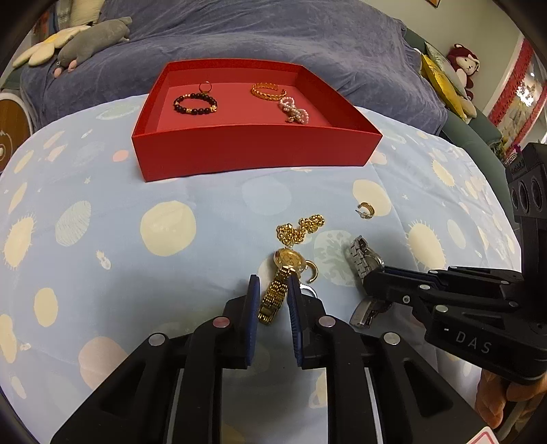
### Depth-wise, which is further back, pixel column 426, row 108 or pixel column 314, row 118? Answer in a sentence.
Of pixel column 426, row 108 and pixel column 314, row 118, the one farther from the camera is pixel column 426, row 108.

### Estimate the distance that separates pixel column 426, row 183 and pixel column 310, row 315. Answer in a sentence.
The real-world distance between pixel column 426, row 183 and pixel column 310, row 315 is approximately 29.6cm.

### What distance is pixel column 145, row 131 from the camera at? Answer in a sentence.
Seen from the camera, pixel column 145, row 131 lies at a depth of 15.5cm.

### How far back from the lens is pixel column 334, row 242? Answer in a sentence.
The camera sees pixel column 334, row 242 at a depth of 16.8cm.

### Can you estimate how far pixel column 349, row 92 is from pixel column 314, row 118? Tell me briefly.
Pixel column 314, row 118 and pixel column 349, row 92 are 63.5cm apart.

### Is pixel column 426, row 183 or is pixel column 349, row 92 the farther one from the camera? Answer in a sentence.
As for pixel column 426, row 183 and pixel column 349, row 92, the farther away is pixel column 349, row 92.

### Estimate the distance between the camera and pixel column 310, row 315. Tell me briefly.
The scene depth at pixel column 310, row 315 is 8.4cm.

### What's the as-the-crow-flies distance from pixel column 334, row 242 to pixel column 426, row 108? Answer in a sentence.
The direct distance between pixel column 334, row 242 and pixel column 426, row 108 works out to 117.2cm.

